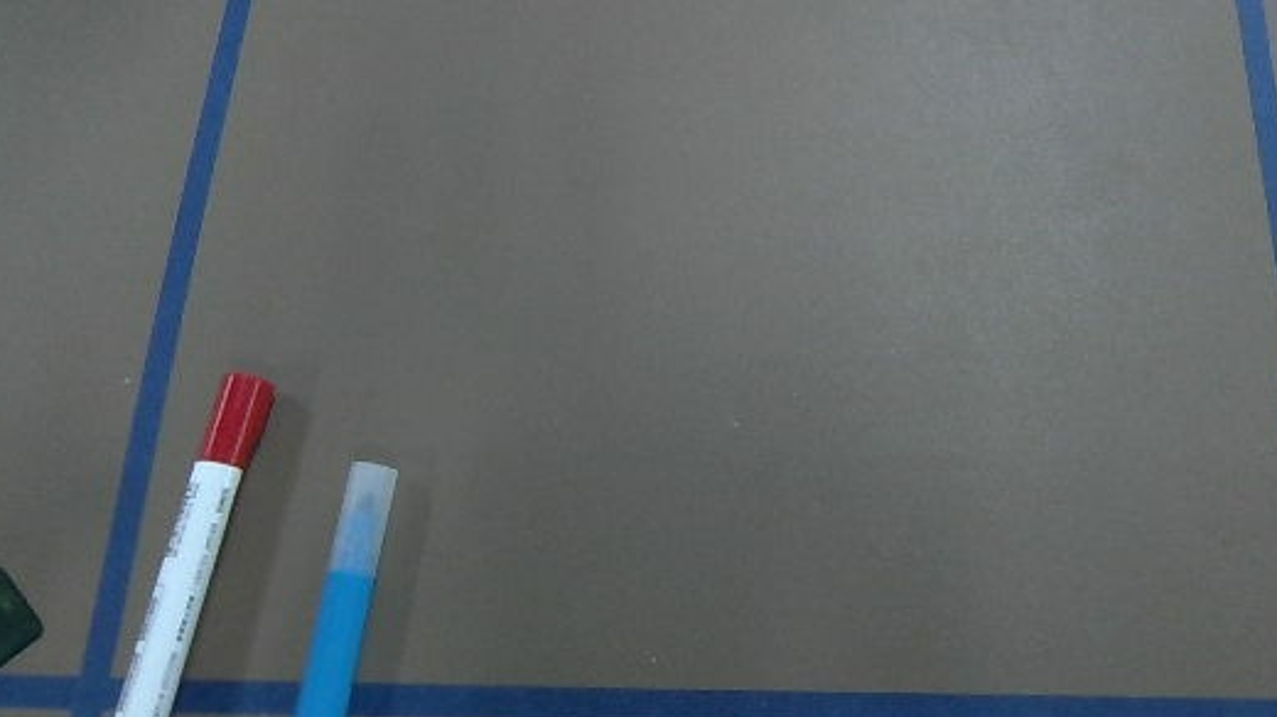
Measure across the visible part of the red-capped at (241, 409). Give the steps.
Actual size ~ 3.0 cm
Edge pixels: (223, 463), (253, 377)
Size in the image = sqrt((253 - 223)**2 + (463 - 377)**2) = 91 px
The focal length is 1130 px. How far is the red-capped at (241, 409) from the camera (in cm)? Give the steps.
Depth = focal length * actual size / size in the image = 1130 * 3.0 / 91 = 37.3 cm
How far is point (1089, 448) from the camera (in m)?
0.376
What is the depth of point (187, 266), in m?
0.415
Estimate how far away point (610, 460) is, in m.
0.382
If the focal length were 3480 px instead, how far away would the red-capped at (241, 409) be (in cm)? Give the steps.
Depth = focal length * actual size / size in the image = 3480 * 3.0 / 91 = 114.7 cm
